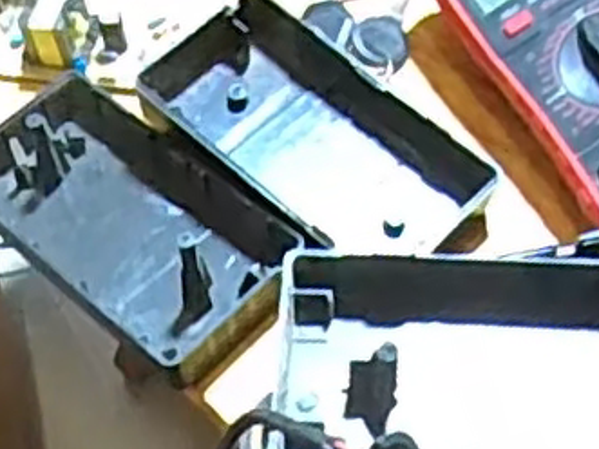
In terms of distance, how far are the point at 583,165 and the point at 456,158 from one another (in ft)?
0.176

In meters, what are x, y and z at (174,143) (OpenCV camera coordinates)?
(-0.055, -0.035, 0.489)

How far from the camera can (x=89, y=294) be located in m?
0.462

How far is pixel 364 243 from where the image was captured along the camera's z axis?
476 millimetres

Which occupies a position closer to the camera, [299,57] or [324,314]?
[324,314]

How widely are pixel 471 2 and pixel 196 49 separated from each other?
13.0 cm

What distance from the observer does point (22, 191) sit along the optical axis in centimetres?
50.9

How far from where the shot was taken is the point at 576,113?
1.521ft

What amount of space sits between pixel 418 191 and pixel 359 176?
1.08 inches

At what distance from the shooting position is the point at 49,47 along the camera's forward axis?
1.757ft

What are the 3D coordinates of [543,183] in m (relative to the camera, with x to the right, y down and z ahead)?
(0.108, -0.018, 0.495)

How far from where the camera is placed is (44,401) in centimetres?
106.4

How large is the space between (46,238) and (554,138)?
0.223 m

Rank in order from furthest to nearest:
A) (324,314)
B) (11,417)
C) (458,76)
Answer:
(11,417) > (458,76) > (324,314)

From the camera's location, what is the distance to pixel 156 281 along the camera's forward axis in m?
0.476

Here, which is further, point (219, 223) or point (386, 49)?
point (386, 49)

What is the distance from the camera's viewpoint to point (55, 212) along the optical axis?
503mm

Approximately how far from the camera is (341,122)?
510 mm

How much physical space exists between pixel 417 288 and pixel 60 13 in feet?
0.758

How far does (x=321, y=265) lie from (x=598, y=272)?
10.3 cm

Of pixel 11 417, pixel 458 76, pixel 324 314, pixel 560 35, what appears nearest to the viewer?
pixel 324 314

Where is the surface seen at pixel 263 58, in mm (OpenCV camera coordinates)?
(-17, -78, 523)

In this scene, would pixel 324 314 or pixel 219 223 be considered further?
pixel 219 223
